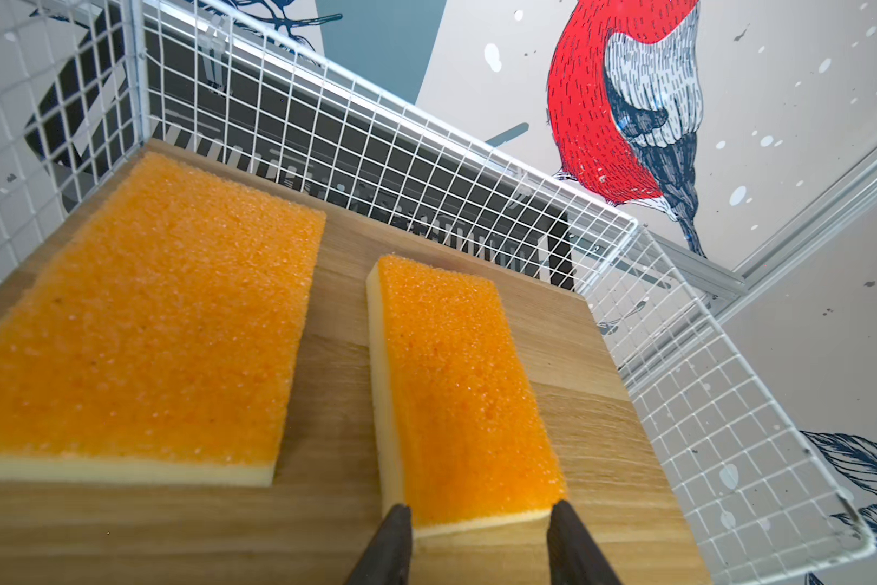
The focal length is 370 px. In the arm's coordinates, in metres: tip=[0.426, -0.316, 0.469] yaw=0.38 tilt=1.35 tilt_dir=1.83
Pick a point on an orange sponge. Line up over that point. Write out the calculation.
Orange sponge: pixel (129, 378)
Spot straight below the gripper: (436, 551)
Offset right in the image ≈ -0.091 m
Offset up in the image ≈ 0.026 m
Image right, in the arm's axes = (cos(yaw), sin(yaw)) = (cos(0.38), sin(0.38)) = (0.929, 0.371)
Image up, in the arm's axes = (-sin(yaw), cos(yaw)) = (-0.371, 0.929)
Move = offset right · image right + offset up · image up = -0.091 · (0.929, 0.371) + 0.026 · (-0.371, 0.929) = (-0.094, -0.010) m
New position = tip + move = (0.426, -0.316) + (-0.094, -0.010) = (0.332, -0.326) m
Distance to move = √((-0.094)² + (-0.010)²) = 0.095 m
Already lined up (within 0.02 m)? 0.095 ≥ 0.02, so no
